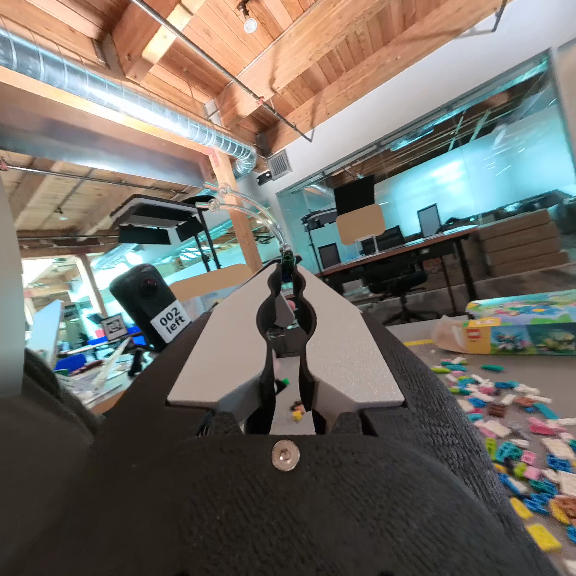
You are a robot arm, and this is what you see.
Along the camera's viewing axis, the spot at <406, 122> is 3.37 m out.
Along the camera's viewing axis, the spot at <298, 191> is 4.66 m out.
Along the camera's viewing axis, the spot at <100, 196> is 4.67 m out.
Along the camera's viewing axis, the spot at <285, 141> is 4.14 m out.
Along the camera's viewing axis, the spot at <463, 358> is 0.48 m out.
